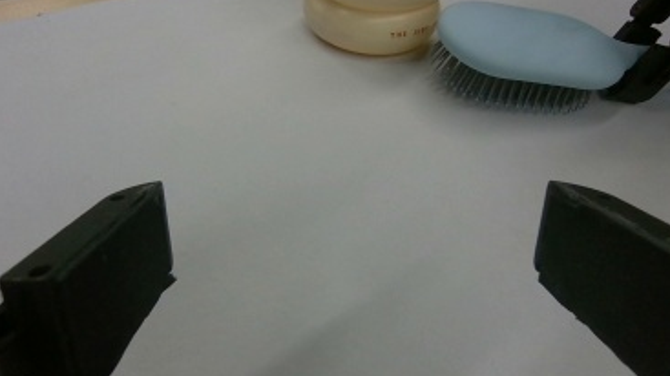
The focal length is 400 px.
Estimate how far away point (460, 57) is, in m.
0.24
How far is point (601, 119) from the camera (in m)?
0.25
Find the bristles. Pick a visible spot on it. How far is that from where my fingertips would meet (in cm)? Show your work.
Where the fingertips would meet: at (357, 190), depth ≈ 11.2 cm
Bristles: at (506, 92), depth ≈ 26.0 cm
Forward = object depth − fingertip depth = 26.0 − 11.2 = 14.8 cm
Right of the fingertips ≈ 11.3 cm
Down from the fingertips ≈ -5.6 cm
Distance = √(forward² + right² + down²) = √(14.8² + 11.3² + (-5.6)²) = 19.4 cm
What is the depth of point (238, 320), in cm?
14.6
